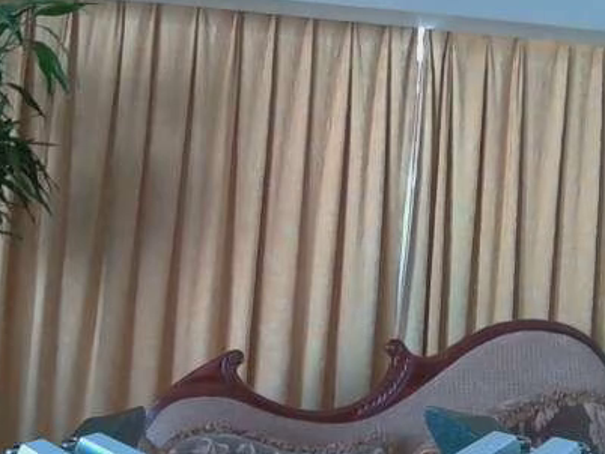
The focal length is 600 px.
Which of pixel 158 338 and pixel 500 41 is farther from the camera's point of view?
pixel 500 41

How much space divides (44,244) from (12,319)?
350 mm

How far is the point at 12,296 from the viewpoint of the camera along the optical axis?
2430 millimetres

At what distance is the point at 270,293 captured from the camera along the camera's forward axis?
2.55 meters

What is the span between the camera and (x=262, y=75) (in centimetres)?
268.0

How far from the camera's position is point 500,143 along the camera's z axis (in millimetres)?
2808

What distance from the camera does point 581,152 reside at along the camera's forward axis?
2.84 meters

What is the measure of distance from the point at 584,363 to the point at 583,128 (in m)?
1.24

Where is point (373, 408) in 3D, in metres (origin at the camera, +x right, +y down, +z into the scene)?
(0.244, 0.625, 2.016)

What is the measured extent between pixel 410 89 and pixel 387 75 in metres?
0.12

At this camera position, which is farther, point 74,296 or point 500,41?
point 500,41

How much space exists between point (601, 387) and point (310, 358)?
1099 mm

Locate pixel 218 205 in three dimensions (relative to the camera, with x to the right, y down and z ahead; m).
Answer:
(-0.368, -0.093, 2.589)

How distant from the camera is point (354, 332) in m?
2.56

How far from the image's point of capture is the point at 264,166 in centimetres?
262.9

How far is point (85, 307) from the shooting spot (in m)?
2.47

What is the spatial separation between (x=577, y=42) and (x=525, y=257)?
3.341ft

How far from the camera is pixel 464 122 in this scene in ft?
9.14

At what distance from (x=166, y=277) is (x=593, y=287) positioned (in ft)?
6.28

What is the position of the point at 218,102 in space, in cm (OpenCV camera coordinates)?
(-37.2, -54.2, 264.6)
